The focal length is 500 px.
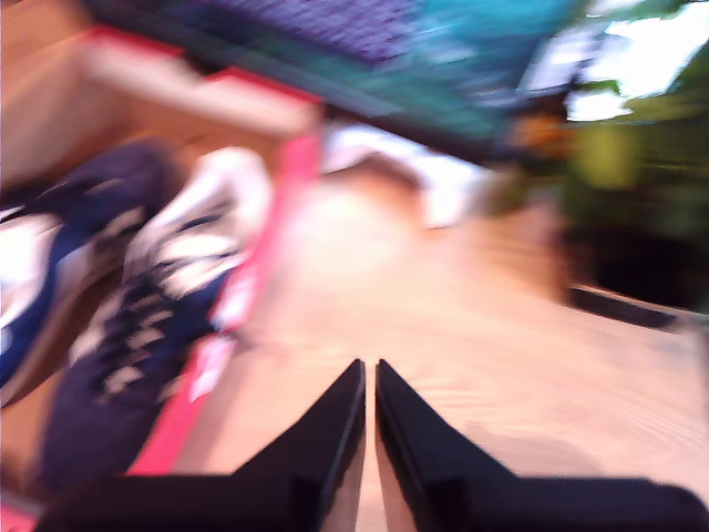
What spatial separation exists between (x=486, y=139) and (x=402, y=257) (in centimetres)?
15.0

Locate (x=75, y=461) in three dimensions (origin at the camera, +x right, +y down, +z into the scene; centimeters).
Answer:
(-17.8, 12.3, 31.7)

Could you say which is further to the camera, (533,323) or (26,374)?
(533,323)

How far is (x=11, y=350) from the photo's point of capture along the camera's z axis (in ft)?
1.108

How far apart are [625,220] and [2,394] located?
0.499 metres

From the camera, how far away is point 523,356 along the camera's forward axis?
0.464 metres

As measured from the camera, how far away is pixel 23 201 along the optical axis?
380mm

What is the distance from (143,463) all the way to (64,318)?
0.150m

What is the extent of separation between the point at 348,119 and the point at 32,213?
0.819 feet

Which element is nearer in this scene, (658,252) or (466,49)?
(466,49)

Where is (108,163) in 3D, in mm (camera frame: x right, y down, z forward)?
(-215, -87, 431)

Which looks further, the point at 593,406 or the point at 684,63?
the point at 593,406

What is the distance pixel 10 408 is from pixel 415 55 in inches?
15.61

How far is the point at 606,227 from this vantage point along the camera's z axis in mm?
508

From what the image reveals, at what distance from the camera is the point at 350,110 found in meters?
0.420

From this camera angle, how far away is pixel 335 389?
11.1 centimetres

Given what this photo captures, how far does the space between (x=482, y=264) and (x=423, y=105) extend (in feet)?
0.610

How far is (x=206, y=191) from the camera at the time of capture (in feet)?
1.310

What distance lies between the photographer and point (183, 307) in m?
0.344

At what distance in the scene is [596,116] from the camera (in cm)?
38.4

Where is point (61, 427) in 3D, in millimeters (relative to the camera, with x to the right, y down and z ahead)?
(-194, 104, 328)
